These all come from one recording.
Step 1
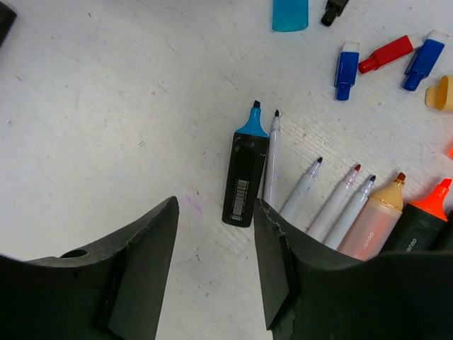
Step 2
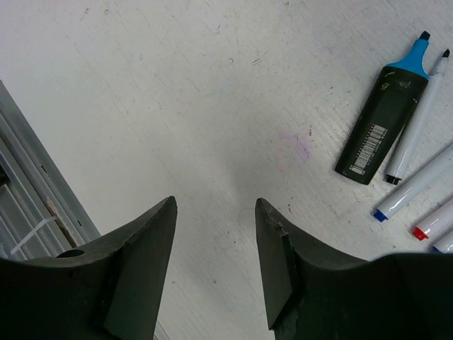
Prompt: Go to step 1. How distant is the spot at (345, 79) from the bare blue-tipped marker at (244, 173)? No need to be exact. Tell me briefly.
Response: About 101 millimetres, straight-line.

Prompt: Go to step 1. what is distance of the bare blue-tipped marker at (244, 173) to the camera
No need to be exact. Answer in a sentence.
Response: Its depth is about 215 millimetres.

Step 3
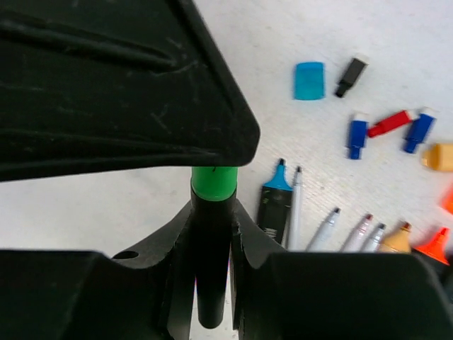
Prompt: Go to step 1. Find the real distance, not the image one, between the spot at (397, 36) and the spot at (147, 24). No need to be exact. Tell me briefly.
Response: Best guess: 199 millimetres.

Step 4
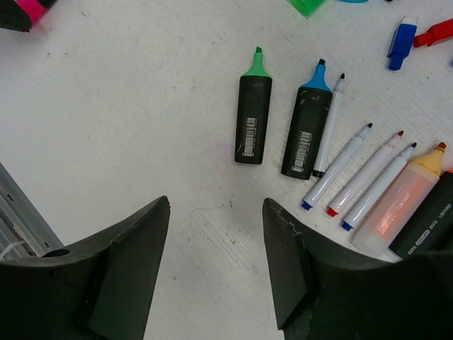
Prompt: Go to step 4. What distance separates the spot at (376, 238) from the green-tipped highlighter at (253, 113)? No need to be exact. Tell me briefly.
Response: Around 138 millimetres.

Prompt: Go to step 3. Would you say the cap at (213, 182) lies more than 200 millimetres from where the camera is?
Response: no

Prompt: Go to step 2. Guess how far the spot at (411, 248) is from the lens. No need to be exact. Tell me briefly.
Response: Roughly 186 millimetres.

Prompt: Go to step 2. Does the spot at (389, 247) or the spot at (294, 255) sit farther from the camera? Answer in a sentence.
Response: The spot at (389, 247) is deeper.

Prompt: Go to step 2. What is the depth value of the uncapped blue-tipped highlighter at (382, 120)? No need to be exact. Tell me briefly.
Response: 173 millimetres from the camera.

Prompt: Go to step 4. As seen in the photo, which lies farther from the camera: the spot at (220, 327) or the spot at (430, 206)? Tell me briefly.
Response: The spot at (220, 327).

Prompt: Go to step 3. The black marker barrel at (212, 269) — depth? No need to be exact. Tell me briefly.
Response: Roughly 123 millimetres from the viewpoint.

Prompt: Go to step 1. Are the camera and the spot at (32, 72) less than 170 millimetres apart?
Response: no

